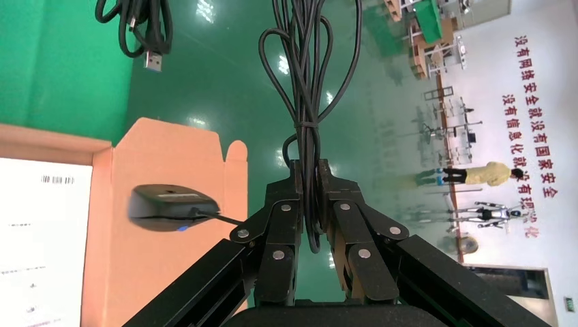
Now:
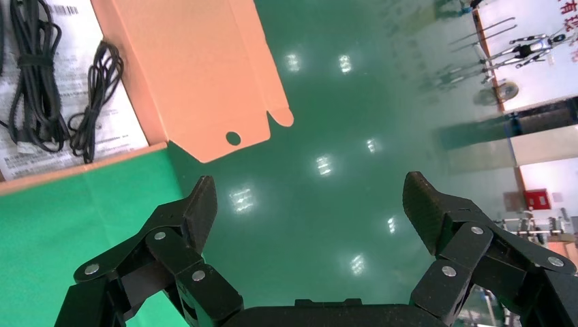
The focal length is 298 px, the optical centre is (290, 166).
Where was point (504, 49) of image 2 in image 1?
[469, 207]
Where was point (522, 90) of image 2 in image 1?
[481, 249]
